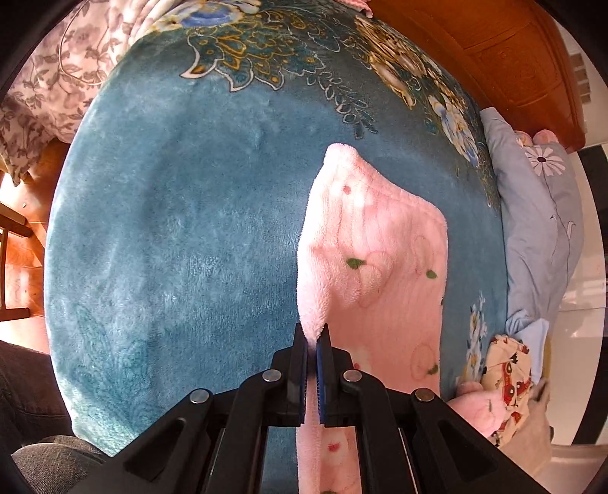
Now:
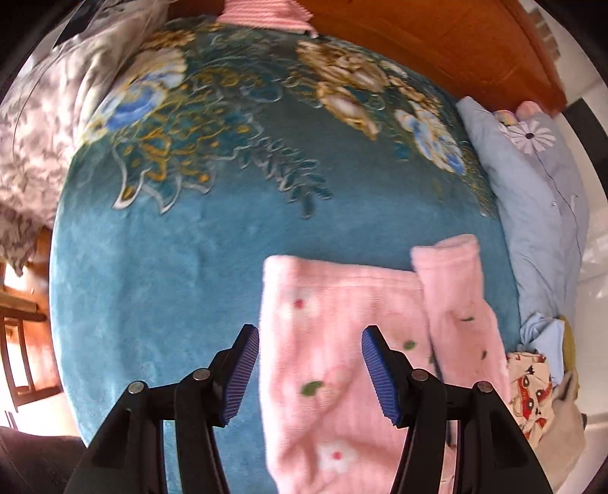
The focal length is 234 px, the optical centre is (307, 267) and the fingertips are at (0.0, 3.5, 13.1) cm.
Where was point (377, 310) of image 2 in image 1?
[411, 226]
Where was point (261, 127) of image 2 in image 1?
[324, 64]
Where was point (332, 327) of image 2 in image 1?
[373, 222]
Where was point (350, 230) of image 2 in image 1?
[389, 162]
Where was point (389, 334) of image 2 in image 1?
[418, 254]
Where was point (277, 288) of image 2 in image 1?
[334, 168]
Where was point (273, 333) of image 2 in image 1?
[322, 201]
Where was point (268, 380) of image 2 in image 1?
[310, 240]
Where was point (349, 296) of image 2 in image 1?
[388, 204]
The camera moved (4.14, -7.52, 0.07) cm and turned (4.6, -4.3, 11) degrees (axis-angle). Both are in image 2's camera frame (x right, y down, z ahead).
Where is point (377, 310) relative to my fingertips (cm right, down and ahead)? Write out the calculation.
In image 1: (411, 226)
Lens distortion: too large to triangulate
Depth: about 18.8 cm
Right of the camera: about 5.9 cm
Down from the camera: about 3.6 cm
Offset = (right, down, depth) - fingertips = (5.9, 3.6, 18.8) - (0.0, 3.5, 13.1) = (5.9, 0.1, 5.7) cm
Between the fingers? no
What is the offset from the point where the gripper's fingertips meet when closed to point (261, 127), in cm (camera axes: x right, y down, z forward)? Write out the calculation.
In image 1: (324, 64)
Lens distortion: noticeable, but triangulation still works here
Without the rotation = (324, 64) rotated by (-4.6, 4.3, -11) degrees = (305, 93)
Shift in x = 305 - 261 = 44 px
Pixels from centre = 305 - 307 = -2 px
Depth = (focal length * move right - pixels from centre * move ahead) / shift = (234 * 4.14 - (-2) * 0.07) / 44 = (968.76 - (-0.14)) / 44 = 968.9 / 44 = 22.0 cm
Right of the camera: about -5.0 cm
Down from the camera: about -15.3 cm
Offset = (right, down, depth) - fingertips = (-5.0, -15.3, 22.0) - (0.0, 3.5, 13.1) = (-5.0, -18.8, 8.9) cm
Between the fingers? no
